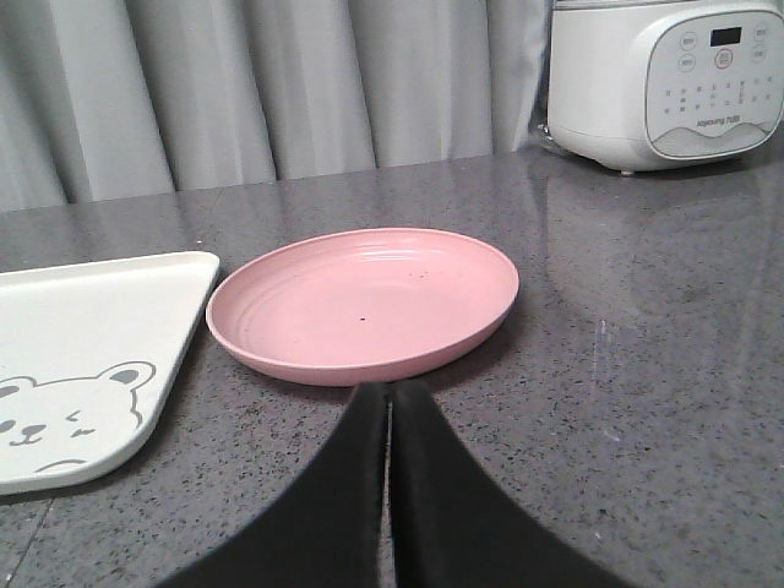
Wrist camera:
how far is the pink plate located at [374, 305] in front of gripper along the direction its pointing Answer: 27.6 centimeters.
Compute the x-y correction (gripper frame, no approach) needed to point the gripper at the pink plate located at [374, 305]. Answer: Left by 0.9 centimeters, then down by 9.5 centimeters.
